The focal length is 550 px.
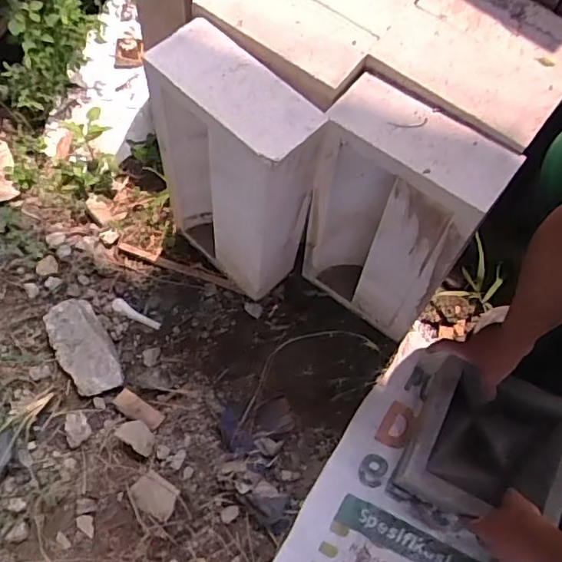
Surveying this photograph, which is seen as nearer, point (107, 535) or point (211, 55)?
point (211, 55)

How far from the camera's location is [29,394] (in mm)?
845

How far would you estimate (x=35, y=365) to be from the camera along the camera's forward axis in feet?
2.806

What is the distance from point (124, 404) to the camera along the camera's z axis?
2.783ft

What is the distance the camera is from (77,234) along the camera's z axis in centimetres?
94.3

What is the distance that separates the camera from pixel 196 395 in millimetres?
864

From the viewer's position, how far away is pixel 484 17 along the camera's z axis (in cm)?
62.7

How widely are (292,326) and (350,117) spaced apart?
40.9cm

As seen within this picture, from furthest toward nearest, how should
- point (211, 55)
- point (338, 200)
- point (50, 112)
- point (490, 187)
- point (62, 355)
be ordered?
1. point (50, 112)
2. point (62, 355)
3. point (338, 200)
4. point (211, 55)
5. point (490, 187)

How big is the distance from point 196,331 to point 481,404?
450 mm

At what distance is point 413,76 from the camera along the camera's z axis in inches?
23.69

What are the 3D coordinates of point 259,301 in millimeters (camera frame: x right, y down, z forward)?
(-37, 34, 914)

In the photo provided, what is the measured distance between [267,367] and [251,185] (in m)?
0.371

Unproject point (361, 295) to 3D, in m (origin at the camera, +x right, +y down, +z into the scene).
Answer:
(0.127, 0.023, 0.855)

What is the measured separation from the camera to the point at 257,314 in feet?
2.985

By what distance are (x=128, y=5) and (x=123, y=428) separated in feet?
2.736

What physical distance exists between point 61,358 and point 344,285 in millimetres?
469

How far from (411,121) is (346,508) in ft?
1.772

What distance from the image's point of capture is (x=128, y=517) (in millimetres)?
804

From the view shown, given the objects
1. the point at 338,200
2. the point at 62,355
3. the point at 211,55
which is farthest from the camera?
the point at 62,355

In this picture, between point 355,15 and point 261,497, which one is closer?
point 355,15

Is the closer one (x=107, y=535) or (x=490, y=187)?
(x=490, y=187)

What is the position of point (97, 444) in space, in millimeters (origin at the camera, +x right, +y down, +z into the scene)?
(-281, 252, 837)
